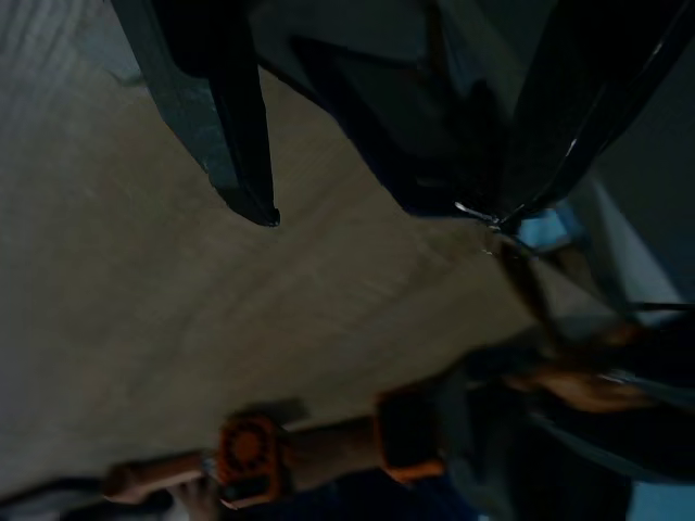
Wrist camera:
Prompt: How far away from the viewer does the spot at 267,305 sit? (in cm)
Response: about 28.7 cm

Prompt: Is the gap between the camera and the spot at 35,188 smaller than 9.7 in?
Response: yes

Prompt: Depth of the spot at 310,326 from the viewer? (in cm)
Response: about 32.4 cm

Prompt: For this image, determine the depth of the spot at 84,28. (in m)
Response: about 0.129 m

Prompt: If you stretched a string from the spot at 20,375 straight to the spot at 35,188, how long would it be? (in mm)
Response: about 196 mm

